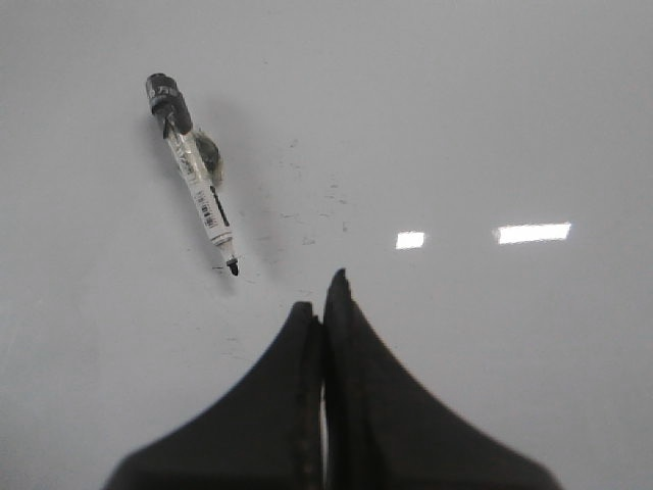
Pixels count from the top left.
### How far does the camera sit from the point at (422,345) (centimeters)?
Around 31.9 cm.

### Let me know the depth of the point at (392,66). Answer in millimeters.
Around 341 mm.

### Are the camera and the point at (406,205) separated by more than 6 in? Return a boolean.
True

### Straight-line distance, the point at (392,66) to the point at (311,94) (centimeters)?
Around 5.8 cm.

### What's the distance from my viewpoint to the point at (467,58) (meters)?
Around 0.339 m.

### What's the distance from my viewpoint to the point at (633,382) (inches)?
Around 12.1 in.

